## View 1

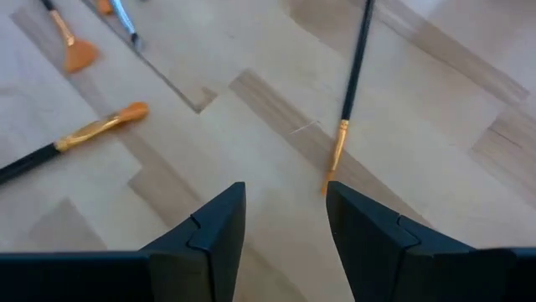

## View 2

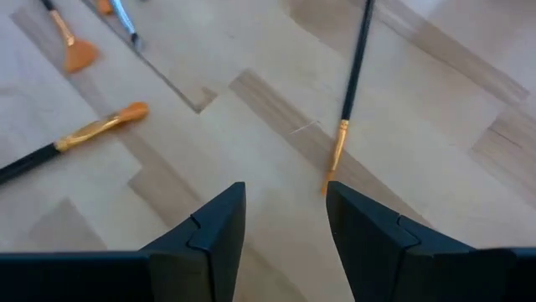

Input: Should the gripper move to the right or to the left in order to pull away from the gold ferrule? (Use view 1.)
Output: right
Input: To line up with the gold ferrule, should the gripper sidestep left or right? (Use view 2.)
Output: left
